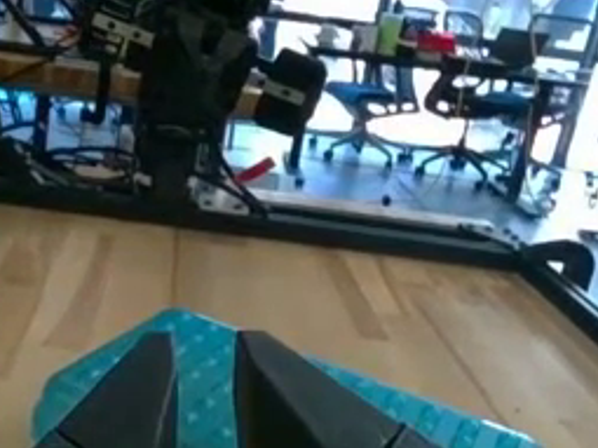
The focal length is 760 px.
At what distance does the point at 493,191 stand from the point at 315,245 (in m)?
3.59

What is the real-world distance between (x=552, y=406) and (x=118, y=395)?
0.51 metres

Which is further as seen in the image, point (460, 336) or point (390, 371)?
point (460, 336)

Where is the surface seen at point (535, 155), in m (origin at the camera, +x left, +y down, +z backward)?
(-1.203, -0.352, -4.305)

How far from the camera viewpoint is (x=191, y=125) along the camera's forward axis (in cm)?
74.0

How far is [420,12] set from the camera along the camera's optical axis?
4.31m

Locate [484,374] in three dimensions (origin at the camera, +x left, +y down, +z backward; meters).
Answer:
(-0.127, 0.107, -0.572)

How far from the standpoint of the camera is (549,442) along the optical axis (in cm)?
50.0

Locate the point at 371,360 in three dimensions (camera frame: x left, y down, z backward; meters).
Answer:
(-0.049, 0.096, -0.558)

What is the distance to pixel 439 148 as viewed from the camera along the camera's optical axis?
168.96 inches

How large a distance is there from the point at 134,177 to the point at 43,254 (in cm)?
16.7

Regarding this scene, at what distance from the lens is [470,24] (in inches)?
170.38

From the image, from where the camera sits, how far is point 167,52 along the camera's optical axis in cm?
56.8

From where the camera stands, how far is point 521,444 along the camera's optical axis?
39.1 centimetres

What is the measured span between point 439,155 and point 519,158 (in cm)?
38.8

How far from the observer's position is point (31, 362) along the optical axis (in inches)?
17.71

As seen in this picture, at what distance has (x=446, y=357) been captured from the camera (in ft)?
1.92

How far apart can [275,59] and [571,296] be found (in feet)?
1.12

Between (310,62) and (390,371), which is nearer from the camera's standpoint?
(390,371)

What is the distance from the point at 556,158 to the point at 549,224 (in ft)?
1.76
